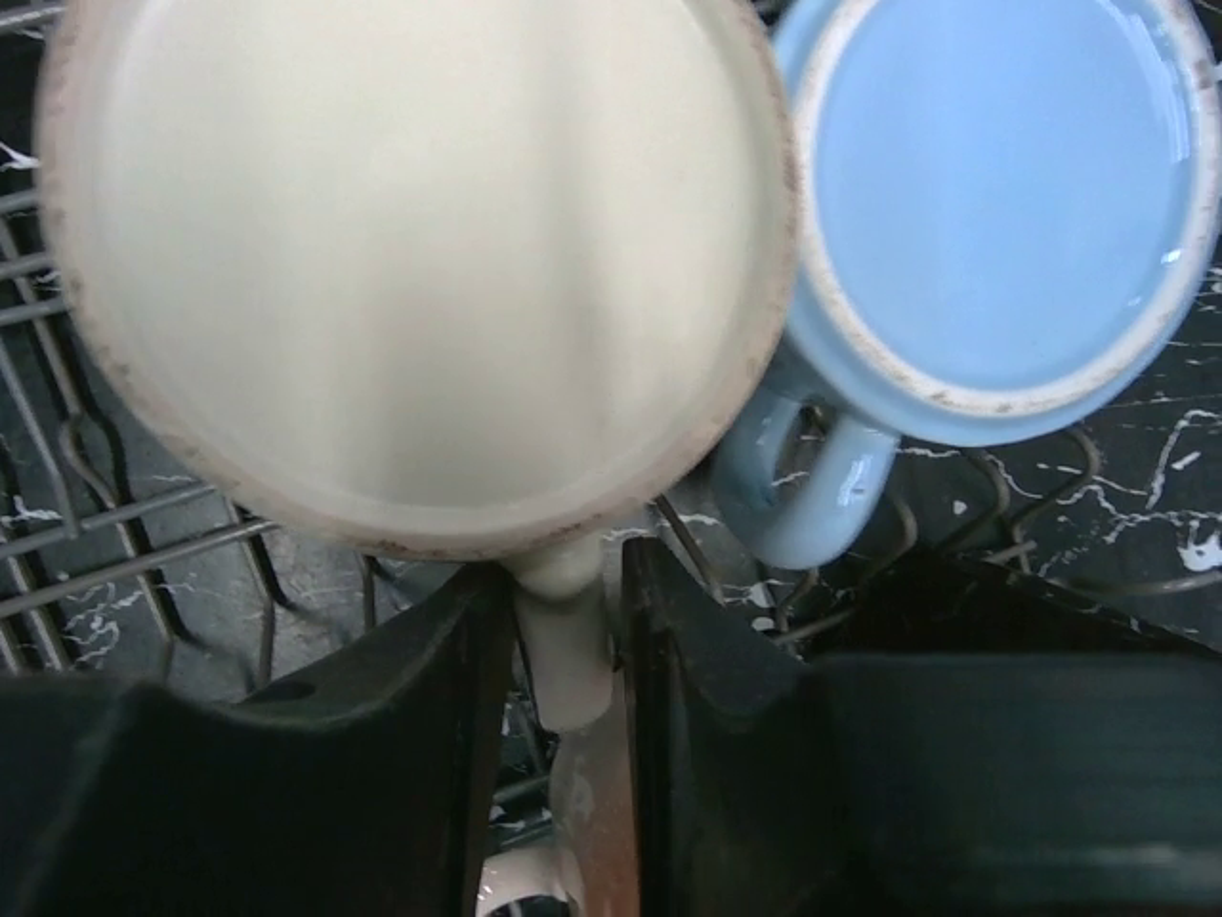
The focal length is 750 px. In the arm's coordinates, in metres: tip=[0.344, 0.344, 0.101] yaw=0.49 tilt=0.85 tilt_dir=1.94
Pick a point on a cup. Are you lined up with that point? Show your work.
Cup: at (1007, 161)
Spot straight below the gripper: (571, 550)
Gap right in the image ≈ 0.078 m
Gap up in the image ≈ 0.074 m
Image right, in the arm's axes = (cos(yaw), sin(yaw)) = (cos(0.49), sin(0.49)) = (0.882, 0.471)
Image up, in the arm's axes = (-sin(yaw), cos(yaw)) = (-0.471, 0.882)
Move = gap right × image right + gap up × image up = 0.078 × (0.882, 0.471) + 0.074 × (-0.471, 0.882) = (0.034, 0.102) m
Goal = tip + move = (0.344, 0.344) + (0.034, 0.102) = (0.378, 0.446) m
Distance to move = √(0.034² + 0.102²) = 0.108 m
Lined up (within 0.02 m)? 0.108 ≥ 0.02, so no
